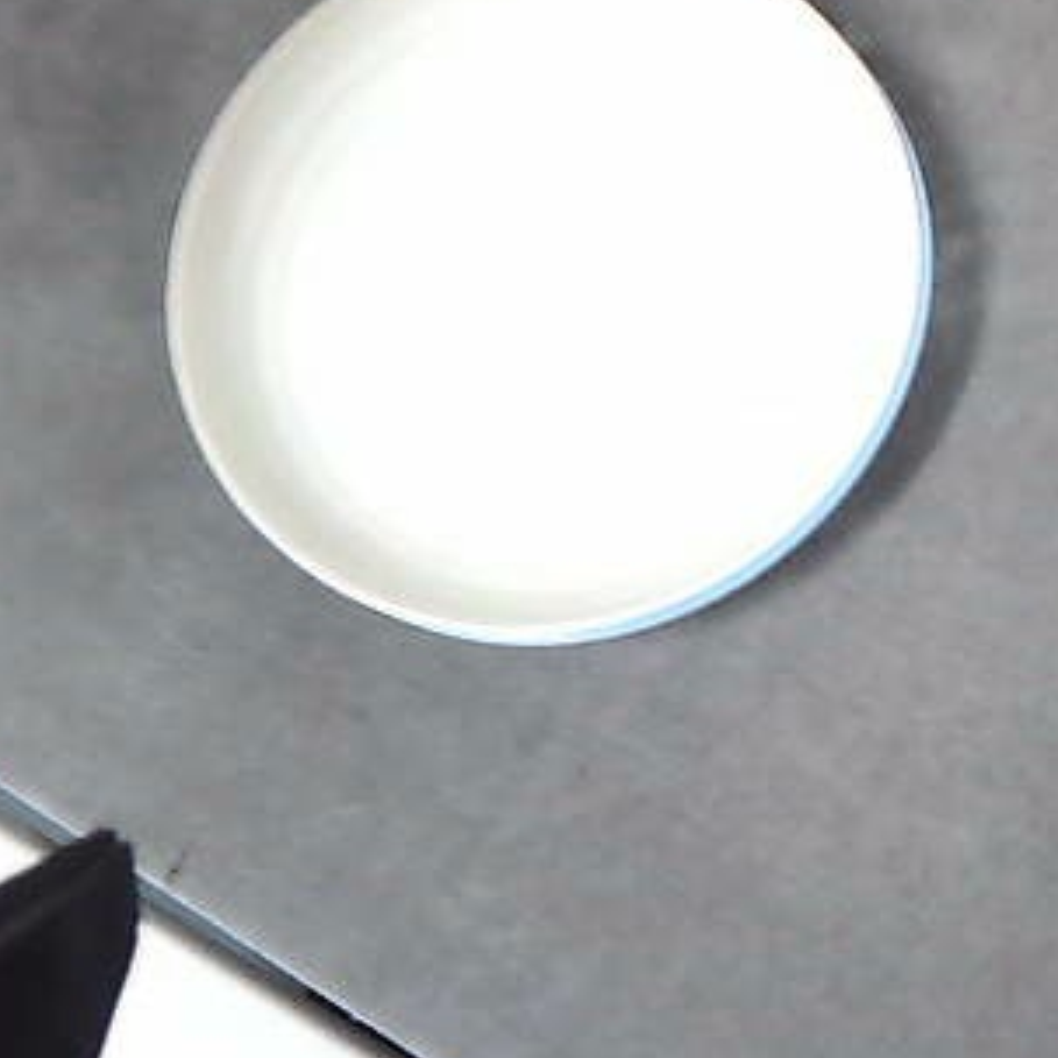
how wide would u say the white plate is around 20.3 centimeters
Estimate the camera's range to the white plate. around 44.3 centimeters
